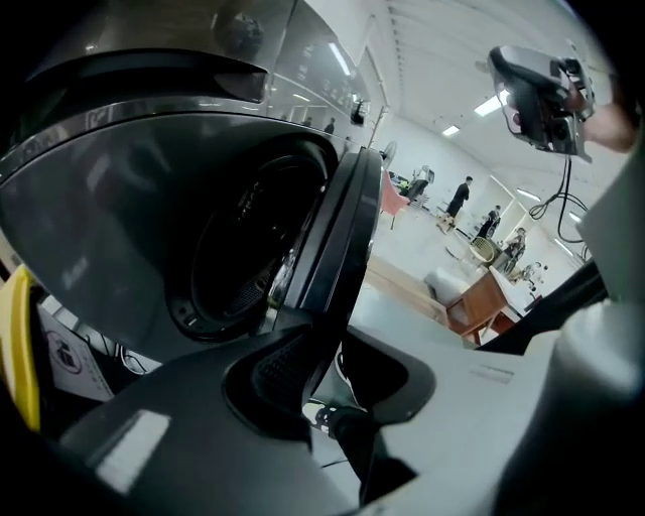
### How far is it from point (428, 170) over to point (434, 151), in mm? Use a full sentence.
The segment joining point (428, 170) and point (434, 151) has a length of 768 millimeters.

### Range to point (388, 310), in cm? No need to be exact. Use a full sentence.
Point (388, 310) is at a depth of 84 centimeters.

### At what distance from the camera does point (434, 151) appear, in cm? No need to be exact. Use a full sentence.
Point (434, 151) is at a depth of 348 centimeters.

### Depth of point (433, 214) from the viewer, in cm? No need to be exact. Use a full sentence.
Relative to the camera, point (433, 214) sits at a depth of 446 centimeters.

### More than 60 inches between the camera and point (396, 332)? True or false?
False.

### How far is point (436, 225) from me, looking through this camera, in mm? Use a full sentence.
In this image, the depth of point (436, 225) is roughly 3788 millimeters.

